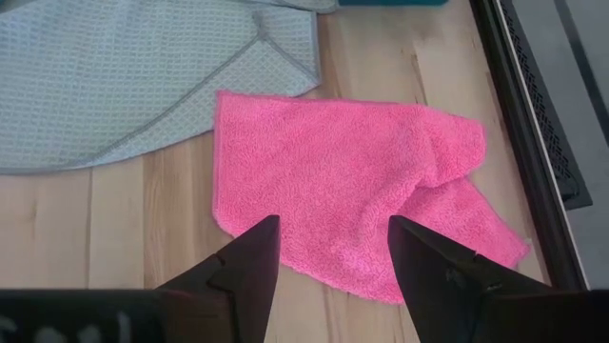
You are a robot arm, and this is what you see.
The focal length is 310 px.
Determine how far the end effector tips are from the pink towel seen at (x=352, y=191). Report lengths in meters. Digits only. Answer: 0.203
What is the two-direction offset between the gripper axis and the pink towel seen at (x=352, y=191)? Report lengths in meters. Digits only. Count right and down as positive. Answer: 0.035, 0.069
